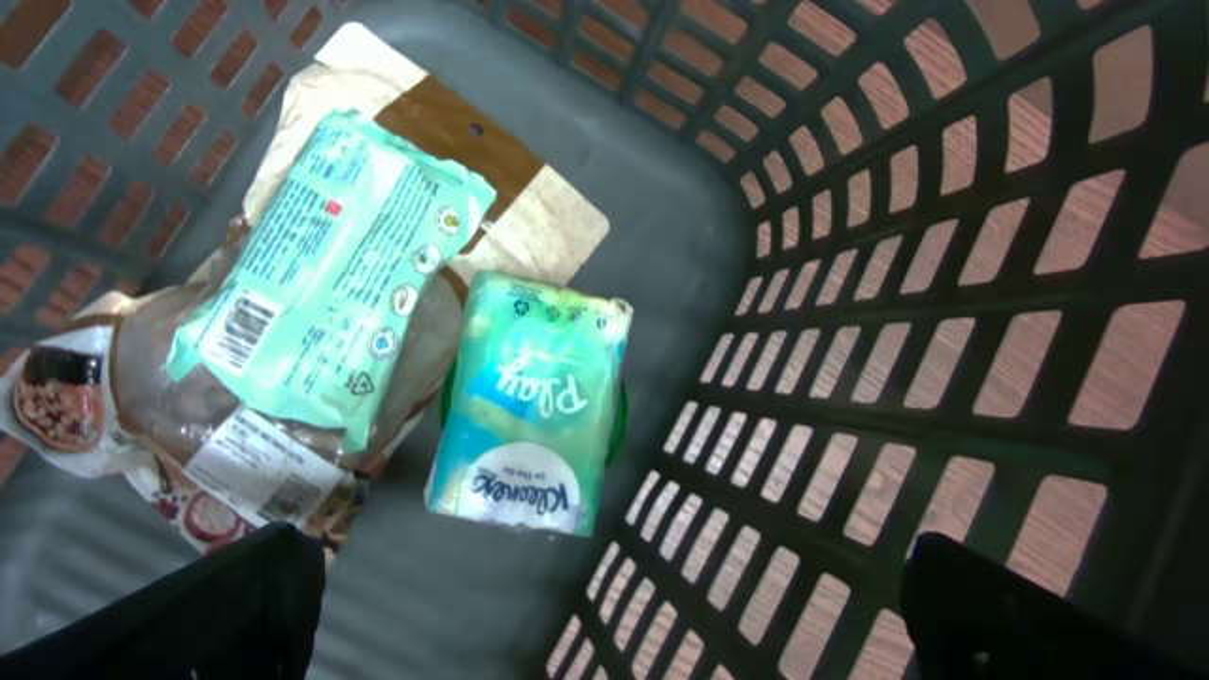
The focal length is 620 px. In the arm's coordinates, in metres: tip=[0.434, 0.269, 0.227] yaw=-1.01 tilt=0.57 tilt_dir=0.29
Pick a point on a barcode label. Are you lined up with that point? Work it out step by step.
Barcode label: at (237, 331)
Going straight down, the gripper lands at: (551, 479)
Offset right in the image ≈ -0.111 m
Offset up in the image ≈ 0.046 m
Image right, in the arm's axes = (cos(yaw), sin(yaw)) = (cos(-1.01), sin(-1.01)) = (0.532, -0.847)
Image up, in the arm's axes = (-sin(yaw), cos(yaw)) = (0.847, 0.532)
Move = offset right × image right + offset up × image up = -0.111 × (0.532, -0.847) + 0.046 × (0.847, 0.532) = (-0.020, 0.118) m
Target = tip + move = (0.434, 0.269) + (-0.020, 0.118) = (0.414, 0.387) m
Length of the move = √((-0.020)² + 0.118²) = 0.120 m
Lined up (within 0.02 m)? 0.120 ≥ 0.02, so no
